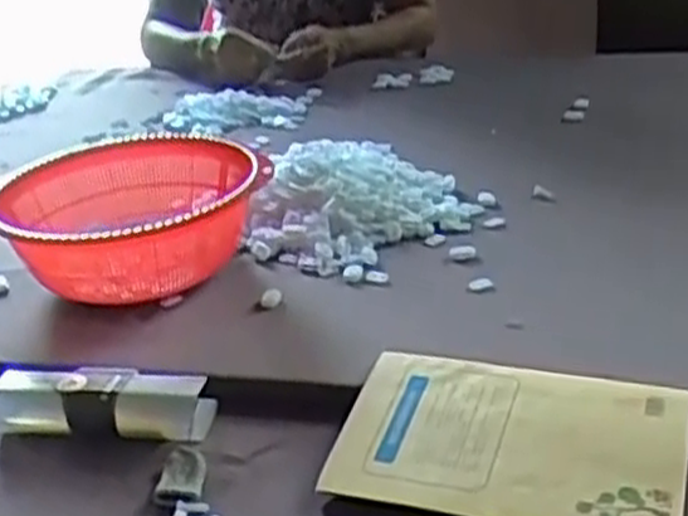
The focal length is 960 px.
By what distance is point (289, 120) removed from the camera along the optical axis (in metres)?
1.313

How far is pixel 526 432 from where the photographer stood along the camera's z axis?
1.954 feet

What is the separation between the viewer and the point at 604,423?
0.600 metres

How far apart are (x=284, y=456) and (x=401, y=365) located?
0.104m

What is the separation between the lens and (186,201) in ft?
3.214

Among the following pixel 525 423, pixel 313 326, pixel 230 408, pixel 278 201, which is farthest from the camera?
pixel 278 201

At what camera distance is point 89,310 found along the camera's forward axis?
82.3 centimetres

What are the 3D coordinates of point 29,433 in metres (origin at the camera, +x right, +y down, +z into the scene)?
(-0.222, 0.124, 0.678)

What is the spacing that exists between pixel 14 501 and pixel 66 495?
0.034 meters

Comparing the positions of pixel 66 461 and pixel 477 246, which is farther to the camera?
pixel 477 246

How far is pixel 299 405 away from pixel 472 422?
0.134 meters

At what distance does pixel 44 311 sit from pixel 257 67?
0.751m

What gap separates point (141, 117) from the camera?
4.580ft

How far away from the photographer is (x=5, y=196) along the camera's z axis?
90.4 cm

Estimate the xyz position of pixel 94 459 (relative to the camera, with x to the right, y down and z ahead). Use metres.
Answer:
(-0.169, 0.137, 0.653)

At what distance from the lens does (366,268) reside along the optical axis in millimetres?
845

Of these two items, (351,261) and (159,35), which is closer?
(351,261)

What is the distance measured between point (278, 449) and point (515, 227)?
36.8 cm

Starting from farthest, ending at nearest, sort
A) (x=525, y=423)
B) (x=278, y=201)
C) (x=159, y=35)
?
1. (x=159, y=35)
2. (x=278, y=201)
3. (x=525, y=423)

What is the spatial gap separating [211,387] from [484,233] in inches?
12.79

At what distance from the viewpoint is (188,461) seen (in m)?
0.636

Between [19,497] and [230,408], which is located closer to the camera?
[19,497]

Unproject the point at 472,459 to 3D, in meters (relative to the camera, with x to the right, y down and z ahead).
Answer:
(0.079, 0.124, 0.593)
